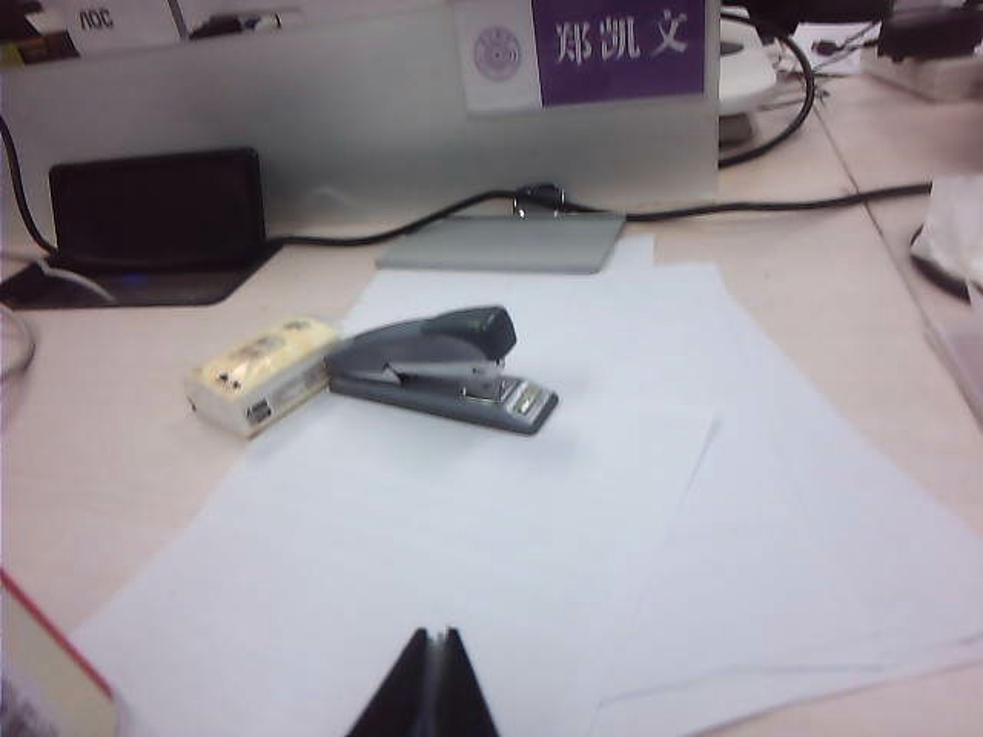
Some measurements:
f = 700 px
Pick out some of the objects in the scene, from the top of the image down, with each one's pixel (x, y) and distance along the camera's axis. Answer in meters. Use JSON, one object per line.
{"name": "black electronic device", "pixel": [920, 31], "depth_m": 0.674}
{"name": "white paper sheet", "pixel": [853, 34], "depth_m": 0.938}
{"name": "black cable", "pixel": [827, 48], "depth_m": 0.887}
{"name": "purple name card", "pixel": [587, 51], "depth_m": 0.508}
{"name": "black cable", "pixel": [916, 189], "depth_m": 0.515}
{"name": "black cable", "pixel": [522, 197], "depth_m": 0.584}
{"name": "black electronic device", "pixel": [172, 229], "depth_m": 0.633}
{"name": "gray metal plate", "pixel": [546, 243], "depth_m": 0.531}
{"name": "black cable", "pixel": [959, 287], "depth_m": 0.404}
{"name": "gray stapler", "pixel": [449, 364], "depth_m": 0.359}
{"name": "white paper sheet", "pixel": [349, 527], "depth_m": 0.316}
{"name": "white paper sheet", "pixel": [797, 562], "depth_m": 0.265}

